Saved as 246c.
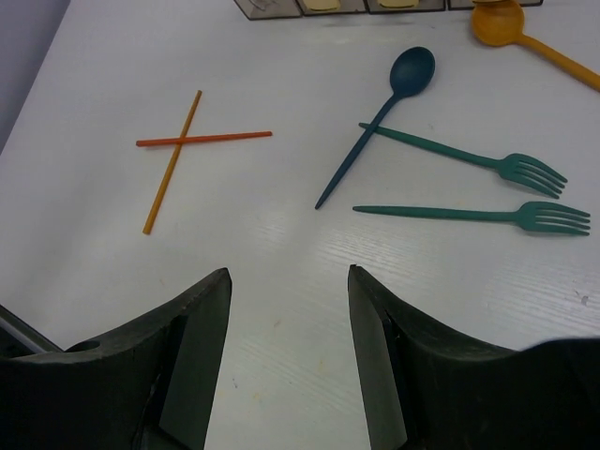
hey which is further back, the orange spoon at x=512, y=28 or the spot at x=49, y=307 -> the spot at x=49, y=307
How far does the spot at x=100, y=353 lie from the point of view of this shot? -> ~6.4 centimetres
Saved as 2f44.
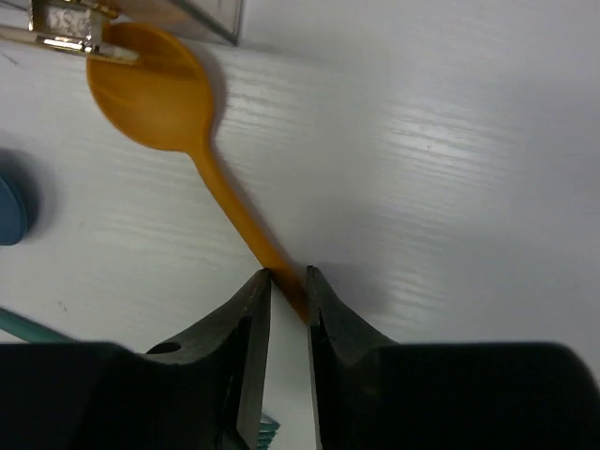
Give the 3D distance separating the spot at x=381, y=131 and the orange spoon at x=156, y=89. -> ~8.3 centimetres
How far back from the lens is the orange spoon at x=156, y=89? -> ~13.5 centimetres
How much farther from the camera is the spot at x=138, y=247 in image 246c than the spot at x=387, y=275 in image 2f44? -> 29.0 centimetres
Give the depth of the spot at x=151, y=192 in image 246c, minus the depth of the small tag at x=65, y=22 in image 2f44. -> 34.7 centimetres
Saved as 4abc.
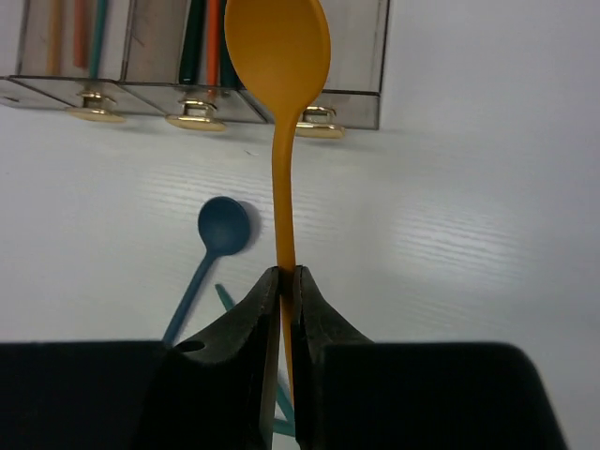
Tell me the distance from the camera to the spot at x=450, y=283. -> ~24.1 centimetres
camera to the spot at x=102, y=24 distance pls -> ~29.5 centimetres
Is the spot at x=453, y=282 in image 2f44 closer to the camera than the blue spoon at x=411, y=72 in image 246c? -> yes
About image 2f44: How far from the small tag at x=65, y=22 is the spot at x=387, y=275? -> ~13.3 centimetres
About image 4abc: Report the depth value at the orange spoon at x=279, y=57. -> ~11.7 centimetres
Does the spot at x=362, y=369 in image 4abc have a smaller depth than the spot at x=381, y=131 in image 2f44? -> yes
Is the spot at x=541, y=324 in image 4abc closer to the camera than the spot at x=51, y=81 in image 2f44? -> no
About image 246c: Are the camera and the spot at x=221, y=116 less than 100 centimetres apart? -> yes
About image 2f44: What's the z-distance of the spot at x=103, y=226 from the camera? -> ~15.6 centimetres
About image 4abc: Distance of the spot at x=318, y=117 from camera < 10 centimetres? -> no
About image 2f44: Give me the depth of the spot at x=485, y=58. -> ~12.1 centimetres
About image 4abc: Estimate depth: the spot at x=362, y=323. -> ~25.2 centimetres
